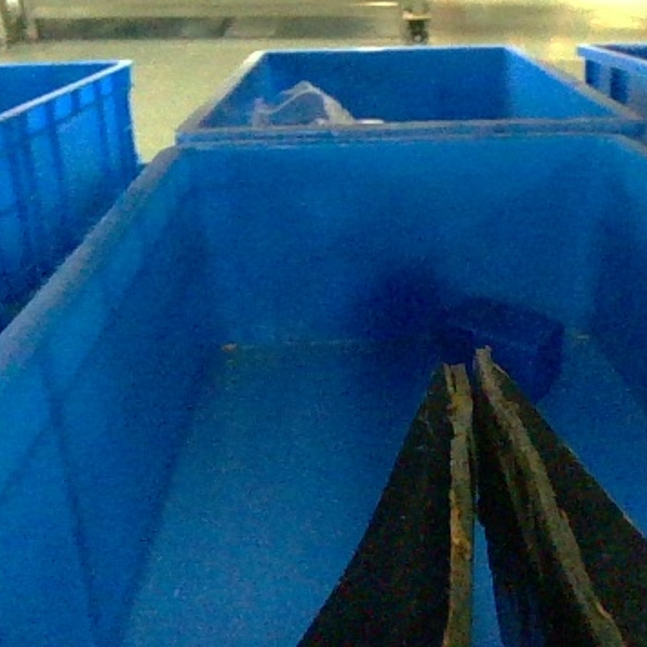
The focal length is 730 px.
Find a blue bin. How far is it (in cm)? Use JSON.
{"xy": [542, 93], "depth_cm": 78.0}
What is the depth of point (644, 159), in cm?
45.6
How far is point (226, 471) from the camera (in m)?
0.425
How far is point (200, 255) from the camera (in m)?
0.505
